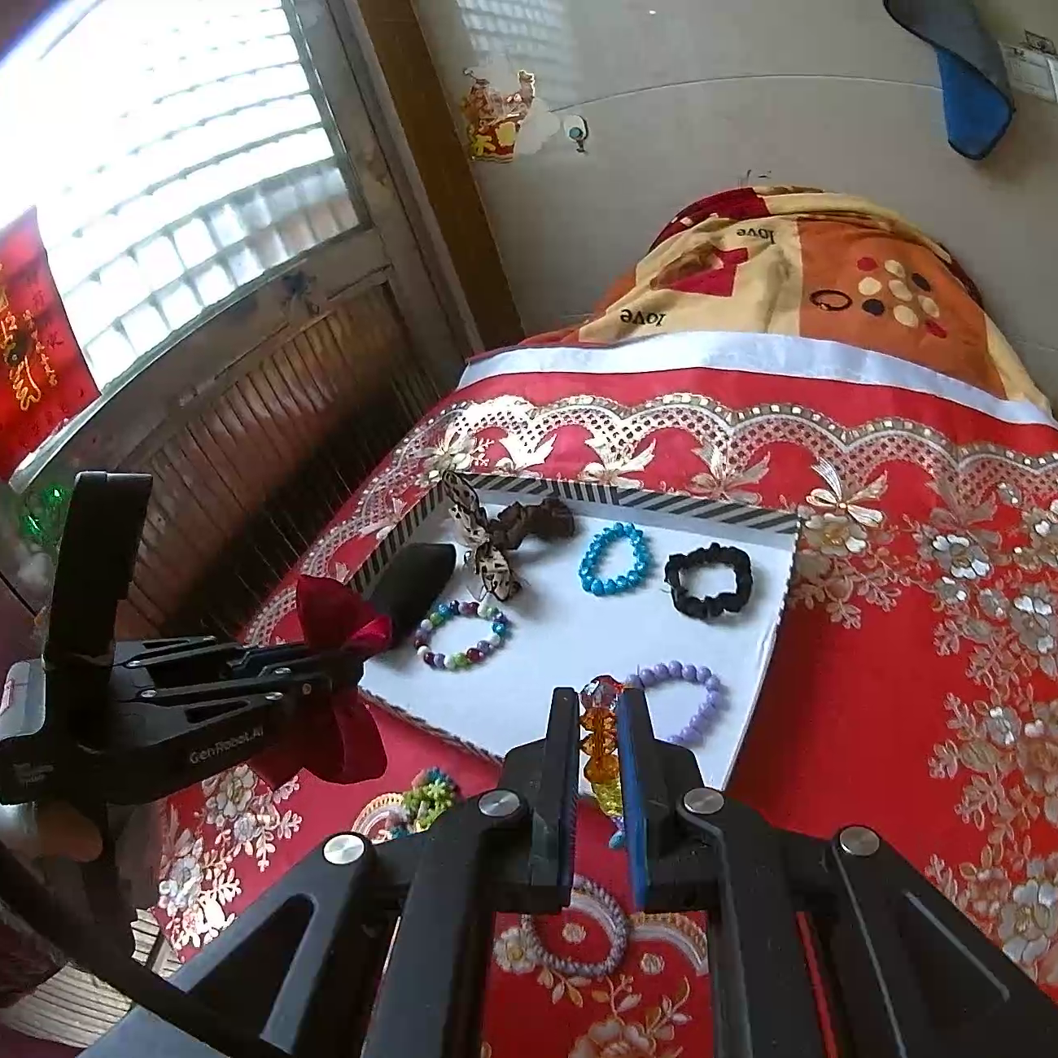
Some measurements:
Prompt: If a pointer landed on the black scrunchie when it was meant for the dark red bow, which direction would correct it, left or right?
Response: left

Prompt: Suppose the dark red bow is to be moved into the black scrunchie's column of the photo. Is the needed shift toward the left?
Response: no

